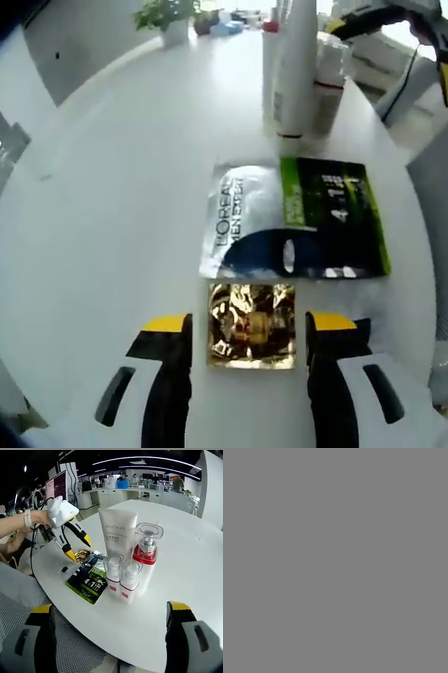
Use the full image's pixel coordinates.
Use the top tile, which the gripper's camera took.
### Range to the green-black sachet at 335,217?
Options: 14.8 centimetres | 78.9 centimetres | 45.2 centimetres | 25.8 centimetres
14.8 centimetres

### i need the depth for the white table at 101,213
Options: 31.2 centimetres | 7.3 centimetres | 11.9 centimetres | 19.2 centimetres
19.2 centimetres

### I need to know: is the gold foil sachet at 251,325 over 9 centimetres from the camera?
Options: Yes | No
Yes

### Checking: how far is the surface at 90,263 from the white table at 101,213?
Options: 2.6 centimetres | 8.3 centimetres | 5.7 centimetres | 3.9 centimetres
5.7 centimetres

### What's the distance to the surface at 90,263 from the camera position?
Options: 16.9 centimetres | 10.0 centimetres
16.9 centimetres

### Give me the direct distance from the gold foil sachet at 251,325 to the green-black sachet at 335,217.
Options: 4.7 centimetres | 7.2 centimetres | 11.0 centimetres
11.0 centimetres

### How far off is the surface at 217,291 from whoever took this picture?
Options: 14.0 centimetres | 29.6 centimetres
14.0 centimetres

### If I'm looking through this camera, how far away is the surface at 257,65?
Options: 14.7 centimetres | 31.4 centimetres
31.4 centimetres

